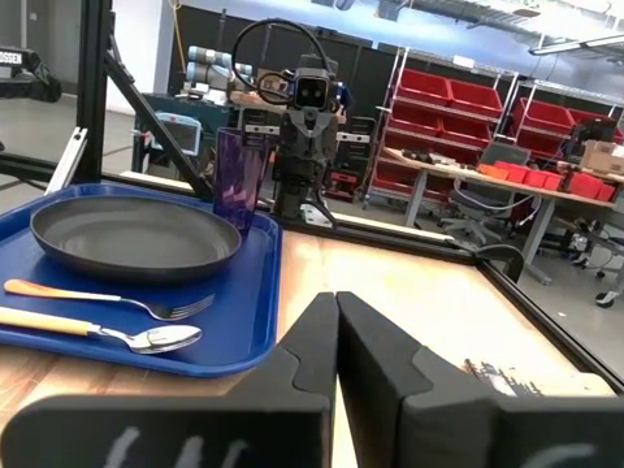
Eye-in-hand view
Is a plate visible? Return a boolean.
True
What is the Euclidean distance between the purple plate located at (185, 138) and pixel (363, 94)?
No purple plate in view.
